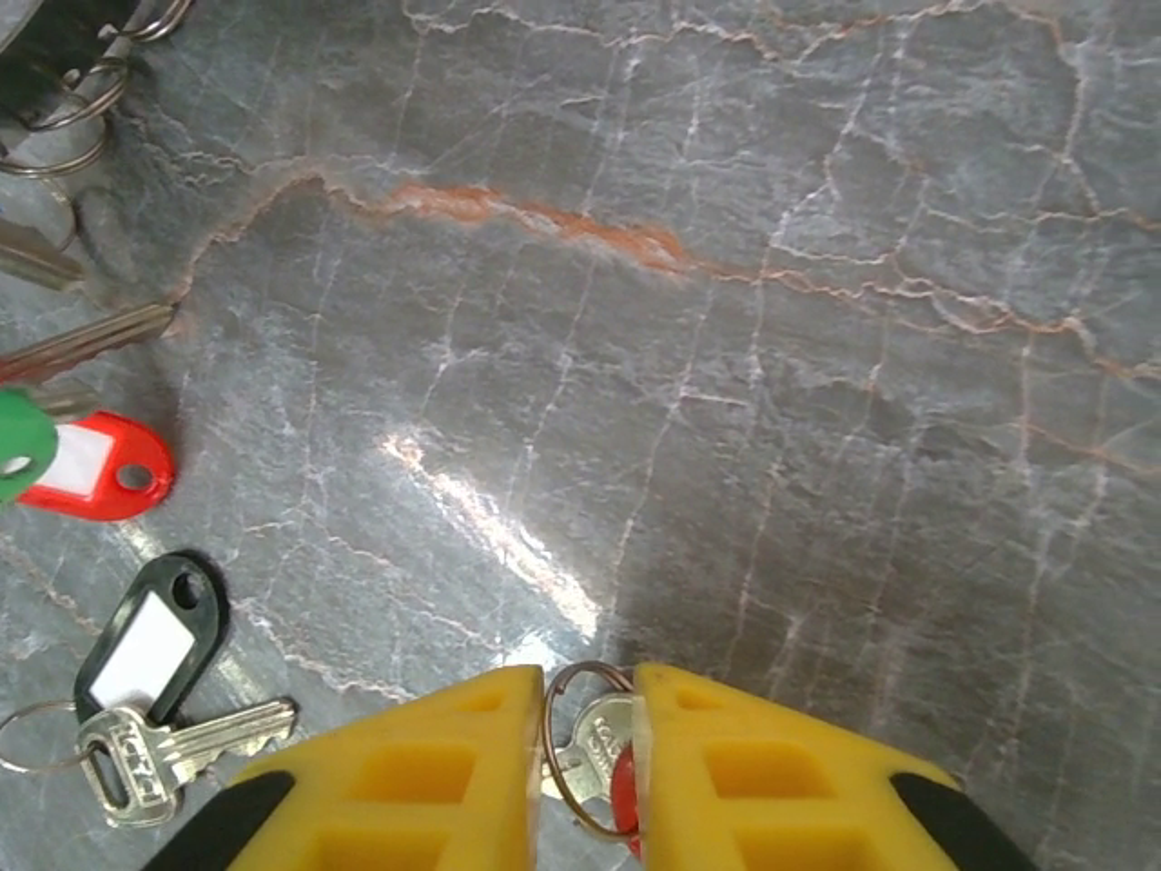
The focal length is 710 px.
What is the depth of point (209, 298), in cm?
13.6
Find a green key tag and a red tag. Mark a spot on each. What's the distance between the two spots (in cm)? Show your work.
Green key tag: at (29, 436), depth ≈ 11.8 cm
Red tag: at (111, 472), depth ≈ 13.2 cm
Gap in the image plane ≈ 0.8 cm
Depth gap = 13.2 - 11.8 = 1.4 cm
Total distance = √(gap in the image plane² + depth gap²) = √(0.8² + 1.4²) = 1.6 cm
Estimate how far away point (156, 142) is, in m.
0.141
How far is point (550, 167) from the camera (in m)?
0.110
